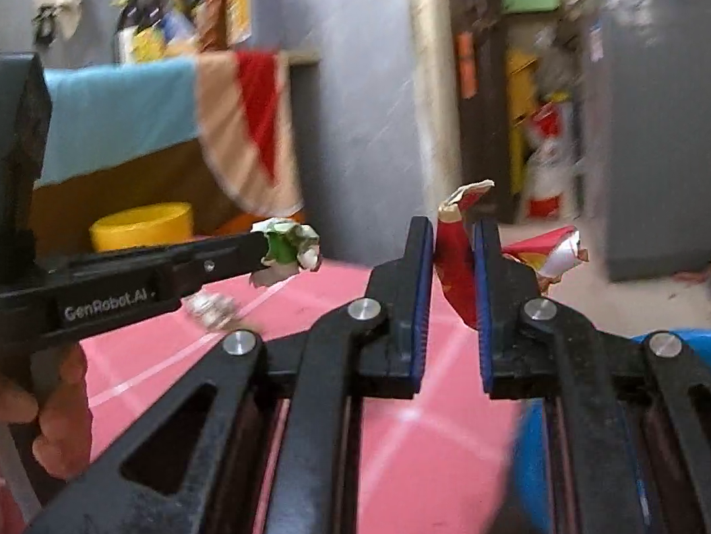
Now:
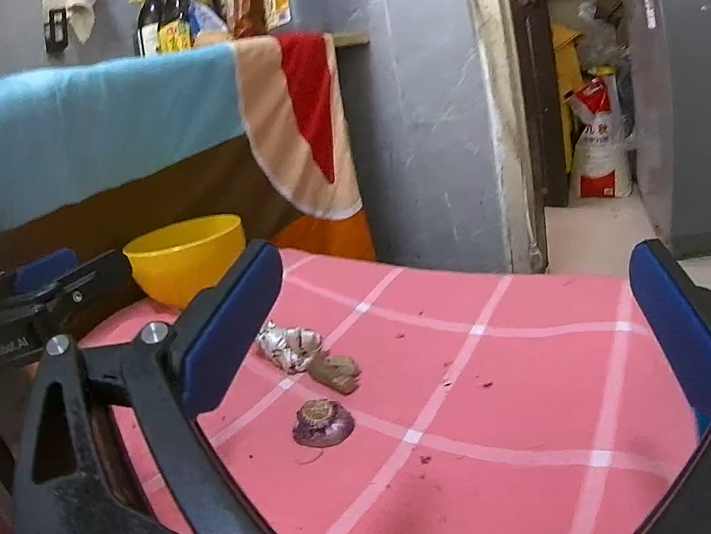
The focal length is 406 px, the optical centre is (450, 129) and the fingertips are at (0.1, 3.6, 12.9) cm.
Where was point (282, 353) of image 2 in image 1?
[205, 314]
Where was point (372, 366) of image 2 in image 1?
[273, 330]
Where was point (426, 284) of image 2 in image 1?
[331, 273]
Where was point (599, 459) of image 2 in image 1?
[409, 414]
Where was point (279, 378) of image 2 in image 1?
[200, 334]
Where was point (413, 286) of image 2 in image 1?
[320, 274]
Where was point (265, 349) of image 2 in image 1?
[192, 310]
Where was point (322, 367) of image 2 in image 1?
[235, 328]
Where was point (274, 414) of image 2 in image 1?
[191, 358]
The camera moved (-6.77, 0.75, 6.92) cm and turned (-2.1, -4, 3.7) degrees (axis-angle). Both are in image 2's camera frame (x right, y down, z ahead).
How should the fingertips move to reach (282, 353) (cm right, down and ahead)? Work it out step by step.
Match in image 1: (205, 314)
Lens distortion: too large to triangulate
Depth: about 24.1 cm
Right of the camera: about -12.1 cm
Down from the camera: about 16.0 cm
Offset = (right, down, depth) - fingertips = (-12.1, 16.0, 24.1) - (0.1, 3.6, 12.9) = (-12.2, 12.4, 11.2) cm
Between the fingers? no
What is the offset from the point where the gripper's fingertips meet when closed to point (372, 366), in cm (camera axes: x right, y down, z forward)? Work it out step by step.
Match in image 1: (273, 330)
Lens distortion: too large to triangulate
Depth: about 24.7 cm
Right of the camera: about -5.5 cm
Down from the camera: about 16.7 cm
Offset = (right, down, depth) - fingertips = (-5.5, 16.7, 24.7) - (0.1, 3.6, 12.9) = (-5.6, 13.1, 11.8) cm
Between the fingers? no
